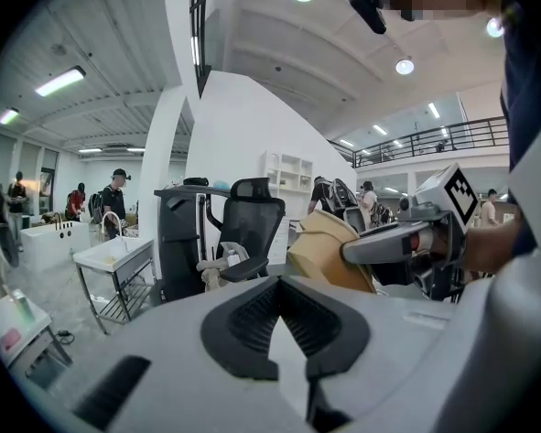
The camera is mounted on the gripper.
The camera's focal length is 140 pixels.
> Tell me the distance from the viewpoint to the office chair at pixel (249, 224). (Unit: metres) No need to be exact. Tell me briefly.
0.9 m from the camera.
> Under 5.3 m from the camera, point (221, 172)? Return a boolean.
True
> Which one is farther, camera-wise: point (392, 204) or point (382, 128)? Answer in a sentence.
Point (392, 204), it's more distant.
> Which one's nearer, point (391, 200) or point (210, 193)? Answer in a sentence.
It's point (210, 193).
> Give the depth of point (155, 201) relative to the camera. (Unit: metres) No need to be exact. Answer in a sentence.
It's about 1.2 m away.
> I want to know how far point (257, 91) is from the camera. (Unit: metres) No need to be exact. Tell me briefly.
Close to 2.3 m.
